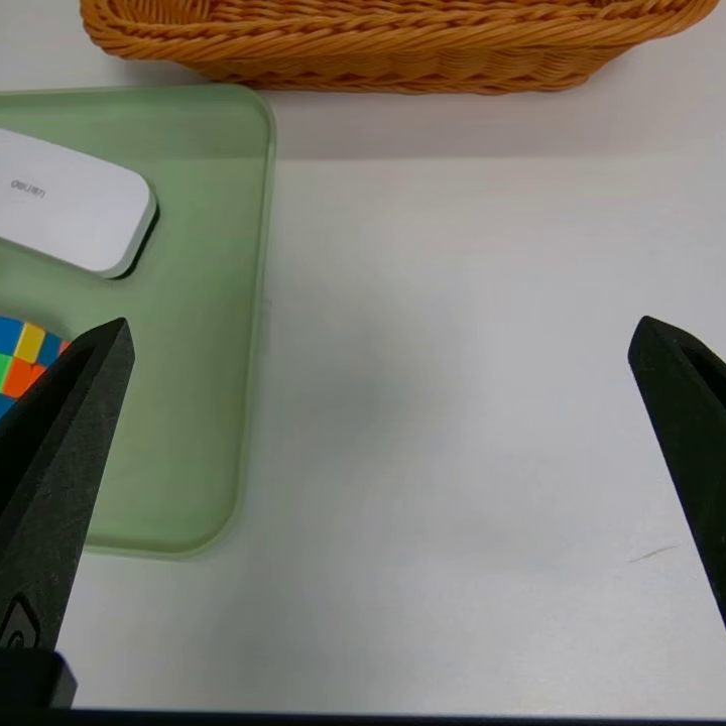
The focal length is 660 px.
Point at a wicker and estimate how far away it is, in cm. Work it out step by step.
Location: (413, 46)
Endpoints: (100, 46), (631, 46)
Size in pixels = 631 − 100 = 531 px
True size ≈ 24.5 cm
Depth = focal length × true size / size in pixels = 660 × 24.5 / 531 = 30.5 cm
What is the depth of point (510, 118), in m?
0.364
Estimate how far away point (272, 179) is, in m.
0.373
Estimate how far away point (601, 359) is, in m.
0.327
